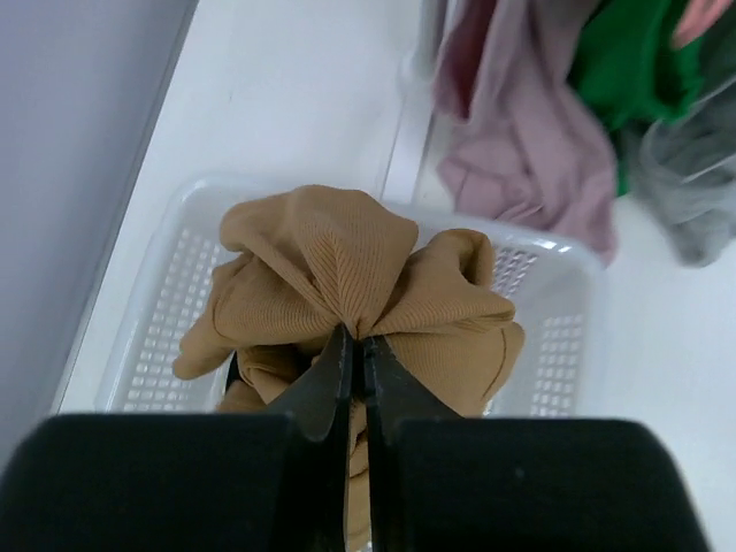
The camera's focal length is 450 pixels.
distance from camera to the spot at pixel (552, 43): 0.373 m.
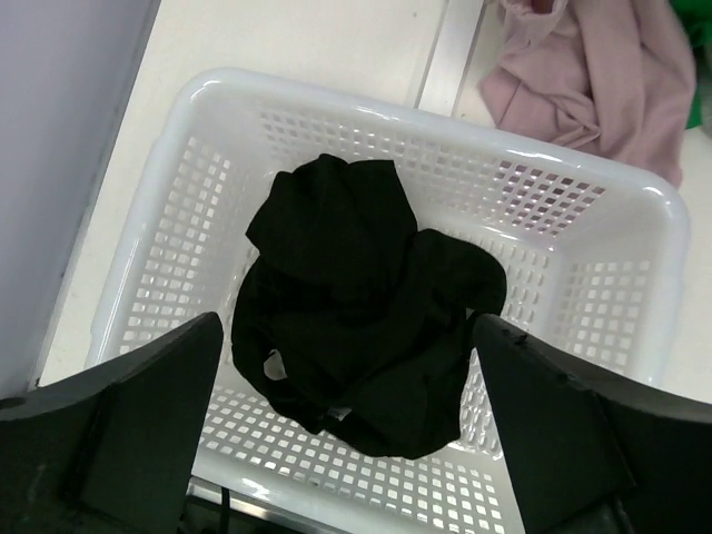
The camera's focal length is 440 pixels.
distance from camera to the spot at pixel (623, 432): 0.070 m.
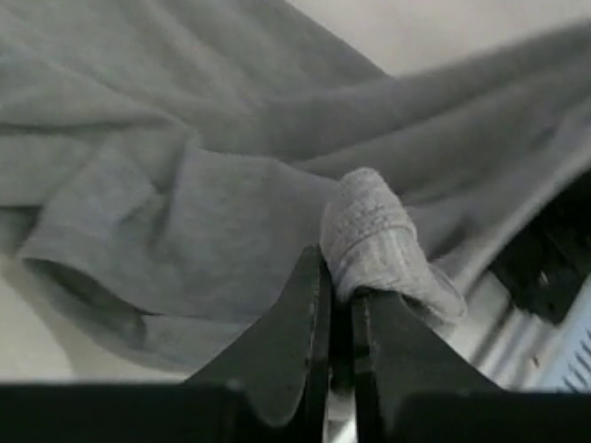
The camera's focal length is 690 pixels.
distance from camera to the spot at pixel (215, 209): 0.363 m.
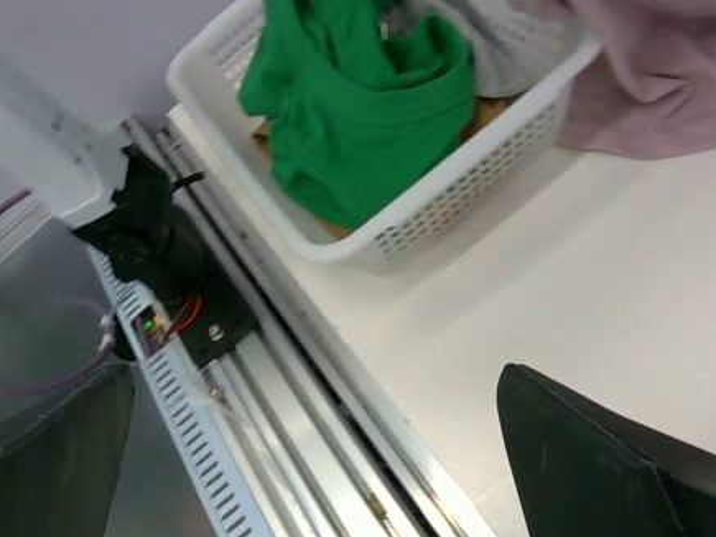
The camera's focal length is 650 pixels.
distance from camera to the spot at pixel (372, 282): 0.538 m.
